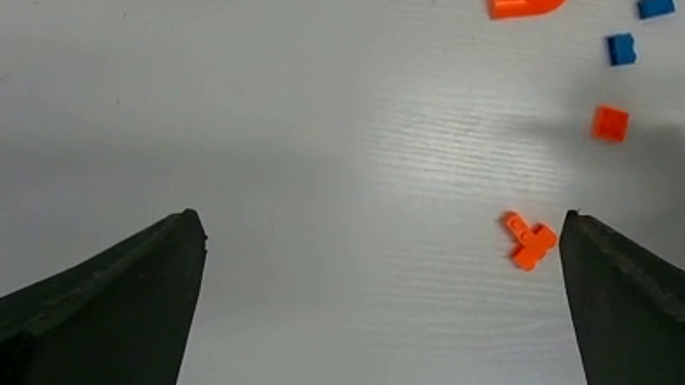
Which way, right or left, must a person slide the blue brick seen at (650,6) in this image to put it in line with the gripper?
Left.
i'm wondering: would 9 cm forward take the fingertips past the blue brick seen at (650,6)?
No.
